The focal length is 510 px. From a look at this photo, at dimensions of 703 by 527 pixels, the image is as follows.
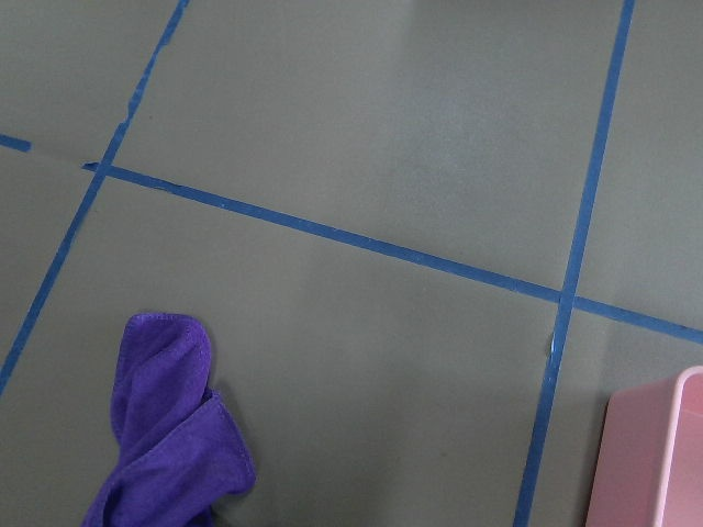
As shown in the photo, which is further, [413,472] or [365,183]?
[365,183]

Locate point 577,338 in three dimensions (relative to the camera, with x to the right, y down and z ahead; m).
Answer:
(0.172, 0.059, 0.389)

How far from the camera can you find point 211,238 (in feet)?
1.38

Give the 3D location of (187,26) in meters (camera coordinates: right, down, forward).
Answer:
(-0.156, -0.221, 0.477)

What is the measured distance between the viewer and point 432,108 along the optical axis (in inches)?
17.51

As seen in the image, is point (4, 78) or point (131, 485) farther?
point (4, 78)

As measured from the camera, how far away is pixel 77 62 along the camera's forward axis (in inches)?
18.58

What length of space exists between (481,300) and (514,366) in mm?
55

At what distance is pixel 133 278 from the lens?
0.42m

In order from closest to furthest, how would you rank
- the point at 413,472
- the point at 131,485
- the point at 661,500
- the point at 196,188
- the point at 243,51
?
the point at 661,500
the point at 131,485
the point at 413,472
the point at 196,188
the point at 243,51

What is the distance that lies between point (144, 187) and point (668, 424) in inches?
16.37

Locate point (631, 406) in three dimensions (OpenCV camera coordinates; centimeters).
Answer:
(18.3, 9.6, 33.4)

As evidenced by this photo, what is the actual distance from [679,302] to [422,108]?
0.26m

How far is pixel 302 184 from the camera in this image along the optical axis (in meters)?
0.43

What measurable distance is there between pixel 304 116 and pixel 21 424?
0.34m

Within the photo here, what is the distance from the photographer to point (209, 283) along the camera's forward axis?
0.41 m

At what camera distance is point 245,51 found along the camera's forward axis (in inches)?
18.42

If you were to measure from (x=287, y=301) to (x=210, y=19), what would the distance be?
283 mm

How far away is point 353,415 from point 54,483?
229mm

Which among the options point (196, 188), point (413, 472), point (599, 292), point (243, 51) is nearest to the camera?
point (413, 472)

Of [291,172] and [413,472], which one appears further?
[291,172]

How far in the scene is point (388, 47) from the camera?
0.46 metres

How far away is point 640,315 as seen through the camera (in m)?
0.39
